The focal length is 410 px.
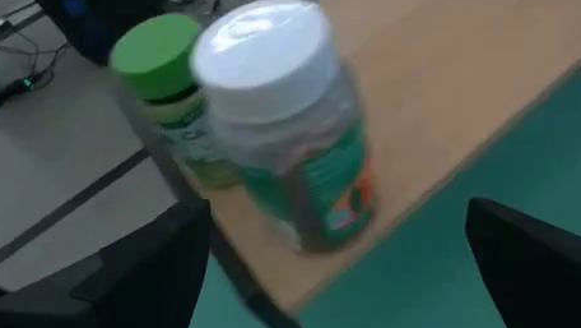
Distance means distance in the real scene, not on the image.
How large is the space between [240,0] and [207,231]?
2.440 meters

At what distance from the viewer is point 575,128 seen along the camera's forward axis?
14.91 inches

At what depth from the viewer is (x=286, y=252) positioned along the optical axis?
8.75 inches

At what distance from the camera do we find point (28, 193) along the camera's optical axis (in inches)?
72.45

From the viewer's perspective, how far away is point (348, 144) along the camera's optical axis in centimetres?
16.2

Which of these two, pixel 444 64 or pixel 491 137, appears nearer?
pixel 491 137

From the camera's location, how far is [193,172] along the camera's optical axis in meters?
0.240

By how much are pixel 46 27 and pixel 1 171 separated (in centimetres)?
115.9

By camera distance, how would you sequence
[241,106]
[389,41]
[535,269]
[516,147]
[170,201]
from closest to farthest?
1. [535,269]
2. [241,106]
3. [389,41]
4. [516,147]
5. [170,201]

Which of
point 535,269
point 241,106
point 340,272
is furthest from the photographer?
point 340,272

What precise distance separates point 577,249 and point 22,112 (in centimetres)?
263.4

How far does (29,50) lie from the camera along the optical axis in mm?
2527

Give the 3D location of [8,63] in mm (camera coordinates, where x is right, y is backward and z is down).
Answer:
(-1712, -2506, -612)

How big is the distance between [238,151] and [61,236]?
5.718 ft

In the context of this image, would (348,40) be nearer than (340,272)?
No

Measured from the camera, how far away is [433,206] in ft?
1.227

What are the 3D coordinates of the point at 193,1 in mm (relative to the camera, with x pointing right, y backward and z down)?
(-586, -2457, -975)

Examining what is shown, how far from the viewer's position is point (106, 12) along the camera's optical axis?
7.025 ft

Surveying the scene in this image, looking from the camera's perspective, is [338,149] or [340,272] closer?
[338,149]

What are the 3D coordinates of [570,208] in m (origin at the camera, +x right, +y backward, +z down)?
(0.235, -0.339, 0.038)

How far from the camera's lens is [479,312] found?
0.313m

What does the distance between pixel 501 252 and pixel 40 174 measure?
7.080ft

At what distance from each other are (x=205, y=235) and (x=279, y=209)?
8.2 centimetres
